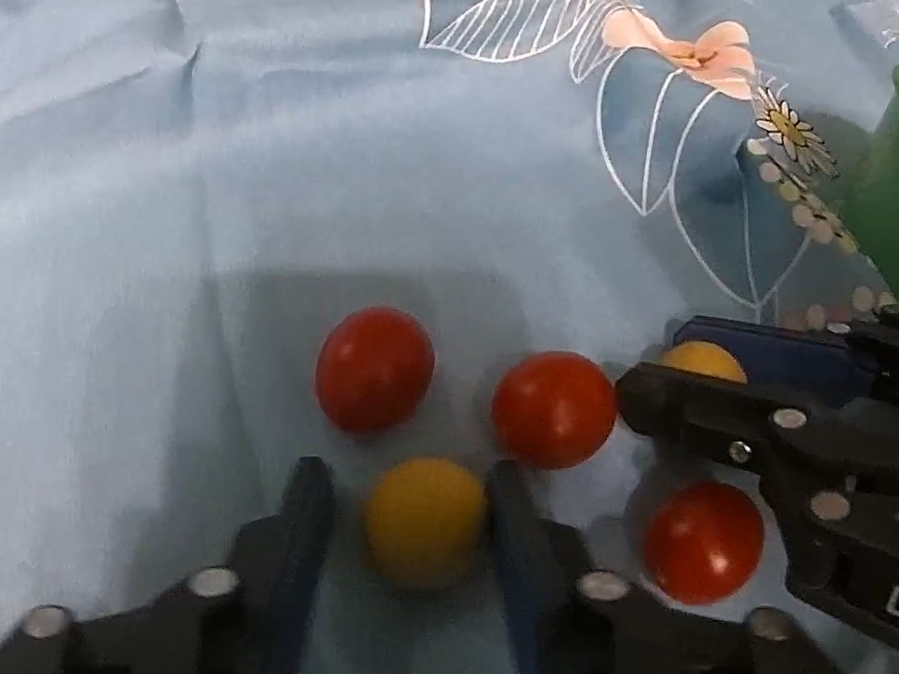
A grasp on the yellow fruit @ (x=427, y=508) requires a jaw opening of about 2.4cm.
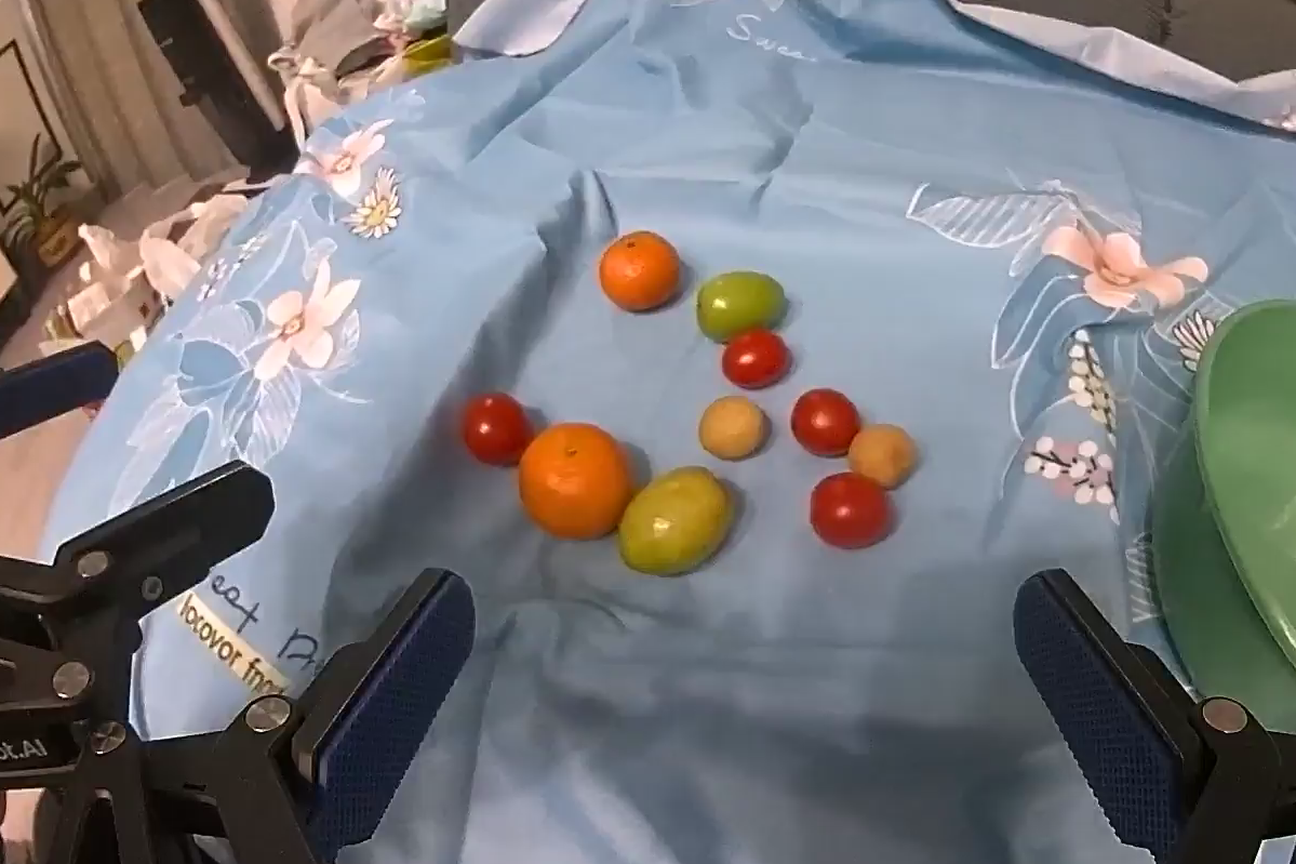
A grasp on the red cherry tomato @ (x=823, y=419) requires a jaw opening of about 2.7cm.
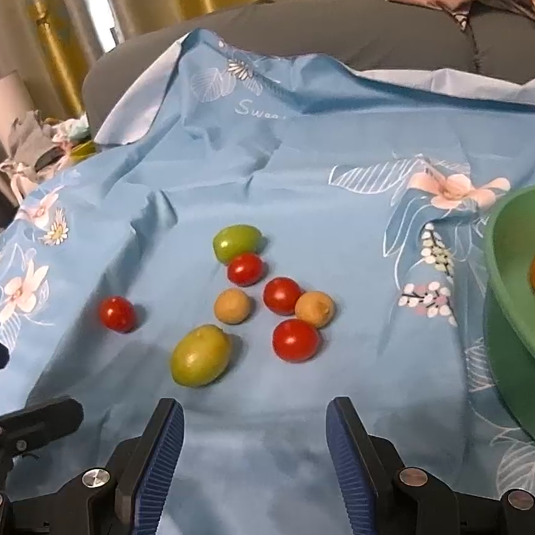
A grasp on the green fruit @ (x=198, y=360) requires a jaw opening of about 4.5cm.
